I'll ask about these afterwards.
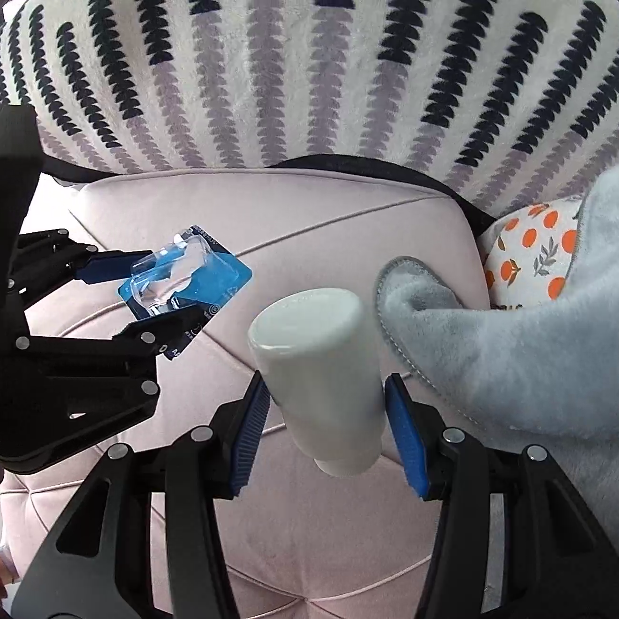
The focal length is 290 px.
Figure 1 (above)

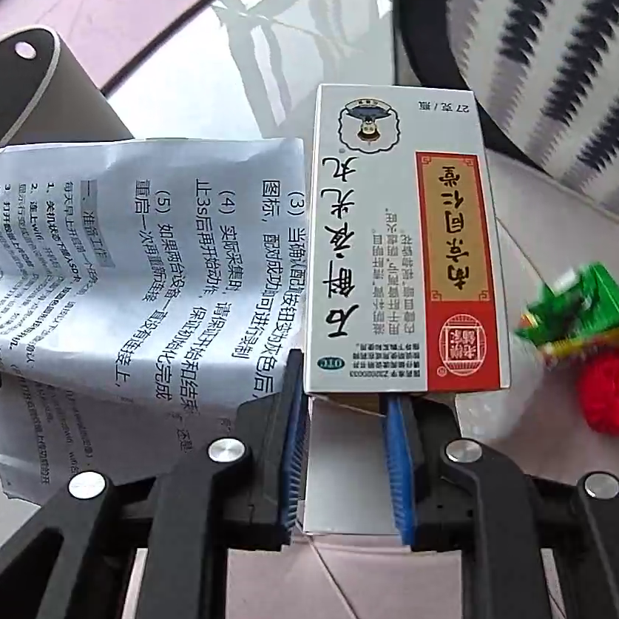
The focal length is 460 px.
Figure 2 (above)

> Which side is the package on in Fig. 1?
left
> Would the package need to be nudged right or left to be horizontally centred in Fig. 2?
left
